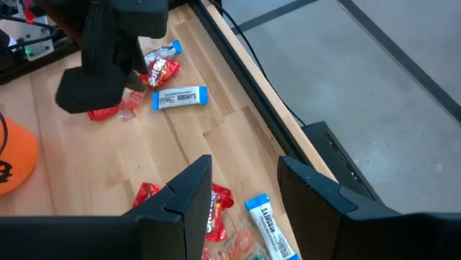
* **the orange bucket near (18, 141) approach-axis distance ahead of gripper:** 8.3 in
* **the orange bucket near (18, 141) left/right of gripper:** left
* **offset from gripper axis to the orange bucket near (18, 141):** 12.5 in to the left, 3.2 in down
